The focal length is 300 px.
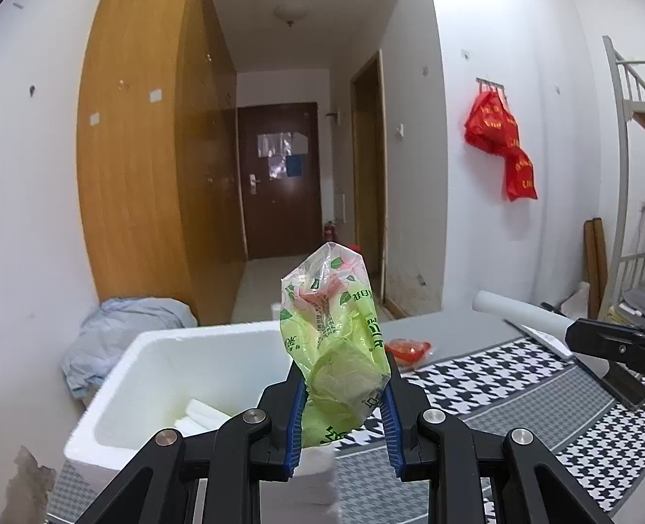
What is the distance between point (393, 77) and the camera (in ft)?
5.548

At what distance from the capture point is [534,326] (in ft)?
0.475

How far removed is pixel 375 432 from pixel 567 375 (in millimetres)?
341

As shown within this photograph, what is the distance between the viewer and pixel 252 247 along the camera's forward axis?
387.7cm

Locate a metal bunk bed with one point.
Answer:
[623, 165]

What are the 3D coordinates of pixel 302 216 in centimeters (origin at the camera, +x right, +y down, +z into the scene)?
(-26.3, -60.4, 388.4)

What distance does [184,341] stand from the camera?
0.257m

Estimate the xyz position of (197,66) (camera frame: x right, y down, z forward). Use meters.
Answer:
(-0.782, -1.211, 1.407)

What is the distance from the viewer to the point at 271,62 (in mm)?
3058

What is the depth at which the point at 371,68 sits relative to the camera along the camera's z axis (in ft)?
6.601

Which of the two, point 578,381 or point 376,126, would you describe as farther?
point 376,126

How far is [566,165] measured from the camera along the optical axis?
55.02 inches

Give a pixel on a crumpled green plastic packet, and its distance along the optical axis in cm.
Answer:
(336, 334), 10.3 cm

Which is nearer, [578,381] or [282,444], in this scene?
[282,444]

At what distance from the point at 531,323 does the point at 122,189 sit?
60.91 inches

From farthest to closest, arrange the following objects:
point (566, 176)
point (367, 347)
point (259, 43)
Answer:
point (259, 43) > point (566, 176) > point (367, 347)

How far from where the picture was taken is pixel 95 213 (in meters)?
1.155

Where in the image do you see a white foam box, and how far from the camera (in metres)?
(149, 372), 0.233 metres

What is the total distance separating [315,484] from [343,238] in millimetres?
3456

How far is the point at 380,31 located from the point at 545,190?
1.646m
